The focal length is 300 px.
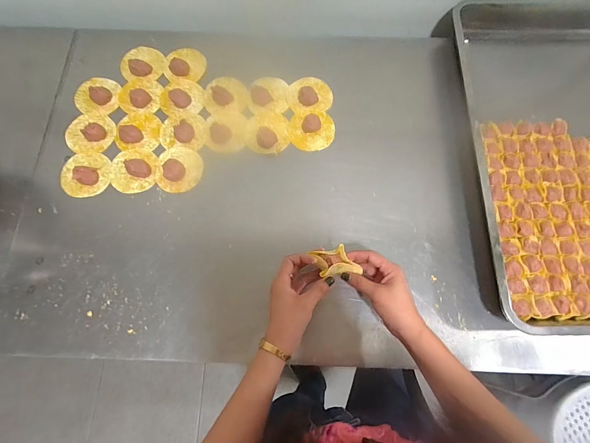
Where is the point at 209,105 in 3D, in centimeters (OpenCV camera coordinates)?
(-15.6, -21.2, 54.8)

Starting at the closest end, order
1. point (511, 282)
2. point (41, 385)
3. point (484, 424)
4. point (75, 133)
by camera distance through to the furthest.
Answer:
1. point (484, 424)
2. point (511, 282)
3. point (75, 133)
4. point (41, 385)

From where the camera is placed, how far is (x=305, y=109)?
1.793 ft

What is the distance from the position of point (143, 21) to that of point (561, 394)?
122.2 cm

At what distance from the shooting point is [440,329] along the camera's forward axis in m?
0.446

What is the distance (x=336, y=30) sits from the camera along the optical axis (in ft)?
2.081

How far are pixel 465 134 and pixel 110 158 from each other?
62.9cm

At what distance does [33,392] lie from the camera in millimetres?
1133

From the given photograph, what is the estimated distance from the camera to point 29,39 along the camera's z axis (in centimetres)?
58.0

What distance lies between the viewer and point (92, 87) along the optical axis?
544 mm

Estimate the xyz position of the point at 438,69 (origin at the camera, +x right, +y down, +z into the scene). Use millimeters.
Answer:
(280, -296, 582)

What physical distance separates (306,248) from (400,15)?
520mm

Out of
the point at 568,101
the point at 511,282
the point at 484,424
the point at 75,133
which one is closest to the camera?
the point at 484,424

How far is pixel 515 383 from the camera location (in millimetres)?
1098

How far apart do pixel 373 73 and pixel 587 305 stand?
20.40 inches

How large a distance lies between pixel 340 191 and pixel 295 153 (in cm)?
10.4

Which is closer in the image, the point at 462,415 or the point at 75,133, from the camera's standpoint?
the point at 462,415

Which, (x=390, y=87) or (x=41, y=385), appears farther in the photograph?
(x=41, y=385)

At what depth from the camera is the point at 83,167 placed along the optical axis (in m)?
0.499

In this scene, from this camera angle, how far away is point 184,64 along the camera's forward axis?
0.568 meters

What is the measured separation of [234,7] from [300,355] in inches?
25.84

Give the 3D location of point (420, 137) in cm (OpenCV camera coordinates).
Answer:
(22.6, -15.2, 53.9)
